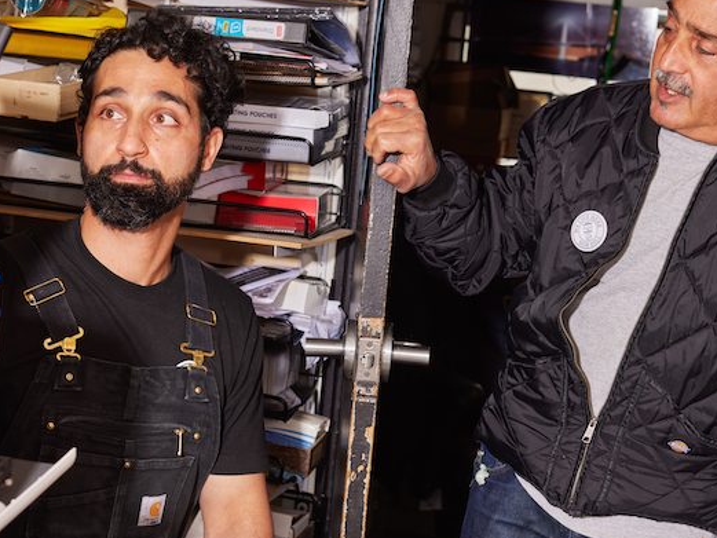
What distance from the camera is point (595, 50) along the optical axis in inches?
182

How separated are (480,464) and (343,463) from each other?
1.20 ft

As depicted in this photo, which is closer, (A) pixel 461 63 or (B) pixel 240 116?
(B) pixel 240 116

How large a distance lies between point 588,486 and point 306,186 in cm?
111

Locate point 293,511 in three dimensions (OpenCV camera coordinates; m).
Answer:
(-0.18, 0.66, 2.34)

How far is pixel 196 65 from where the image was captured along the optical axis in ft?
5.74

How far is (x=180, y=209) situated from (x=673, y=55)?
959 mm

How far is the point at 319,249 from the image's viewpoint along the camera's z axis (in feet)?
7.97

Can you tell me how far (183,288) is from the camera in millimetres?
1676

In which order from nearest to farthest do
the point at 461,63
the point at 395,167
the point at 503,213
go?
the point at 395,167, the point at 503,213, the point at 461,63

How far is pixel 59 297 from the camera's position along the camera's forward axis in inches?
59.1

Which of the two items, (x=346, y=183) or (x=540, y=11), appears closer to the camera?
(x=346, y=183)

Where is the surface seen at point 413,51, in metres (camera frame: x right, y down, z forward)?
(0.30, -1.19, 4.60)

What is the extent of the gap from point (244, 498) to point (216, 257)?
88 cm

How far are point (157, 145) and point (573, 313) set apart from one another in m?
0.85

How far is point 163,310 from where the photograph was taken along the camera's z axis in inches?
63.7

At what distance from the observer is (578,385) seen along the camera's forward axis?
1.43 m

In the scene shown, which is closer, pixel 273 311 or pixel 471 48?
pixel 273 311

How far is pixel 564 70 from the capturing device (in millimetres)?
4619

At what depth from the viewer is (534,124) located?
158 cm

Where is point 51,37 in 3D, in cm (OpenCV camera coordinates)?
(-75, -57, 212)

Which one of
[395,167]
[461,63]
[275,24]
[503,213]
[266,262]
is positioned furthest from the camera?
[461,63]

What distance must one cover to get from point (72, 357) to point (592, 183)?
0.96m
